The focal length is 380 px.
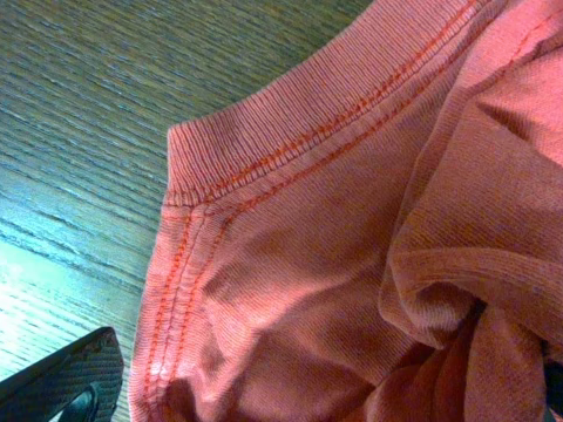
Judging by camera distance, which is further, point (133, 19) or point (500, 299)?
point (133, 19)

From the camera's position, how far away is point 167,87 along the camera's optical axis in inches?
4.07

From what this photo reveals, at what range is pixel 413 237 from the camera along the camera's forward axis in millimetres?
93

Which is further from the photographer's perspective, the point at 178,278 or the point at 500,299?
the point at 178,278

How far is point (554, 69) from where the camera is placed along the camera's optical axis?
0.091 m

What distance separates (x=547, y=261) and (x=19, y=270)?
0.454 feet

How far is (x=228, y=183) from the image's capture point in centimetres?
10.4

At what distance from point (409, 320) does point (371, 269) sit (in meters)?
0.017

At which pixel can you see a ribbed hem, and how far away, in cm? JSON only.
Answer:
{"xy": [294, 110], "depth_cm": 10.0}

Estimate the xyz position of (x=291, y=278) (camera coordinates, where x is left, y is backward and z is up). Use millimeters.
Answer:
(-3, -106, -19)

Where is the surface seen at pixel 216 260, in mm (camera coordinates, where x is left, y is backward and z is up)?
(18, -109, -14)

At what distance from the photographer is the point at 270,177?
0.104m

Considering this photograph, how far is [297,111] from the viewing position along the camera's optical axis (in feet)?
0.330

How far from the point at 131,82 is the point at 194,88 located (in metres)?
0.017

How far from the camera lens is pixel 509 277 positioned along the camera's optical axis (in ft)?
0.259

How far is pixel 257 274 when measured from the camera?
107 mm

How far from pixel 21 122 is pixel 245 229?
6.7 cm
